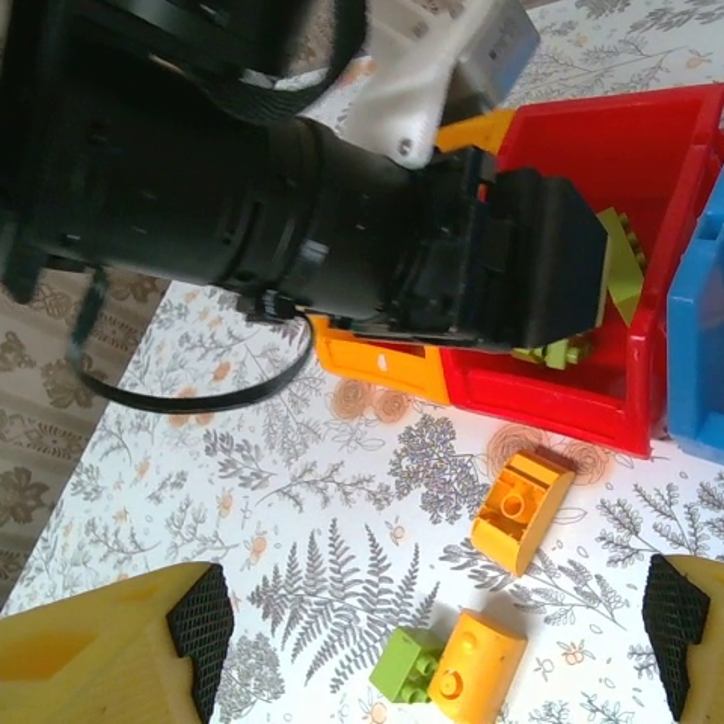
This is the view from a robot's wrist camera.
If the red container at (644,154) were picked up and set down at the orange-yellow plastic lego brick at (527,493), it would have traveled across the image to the left.
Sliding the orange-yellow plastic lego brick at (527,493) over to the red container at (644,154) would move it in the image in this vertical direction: up.
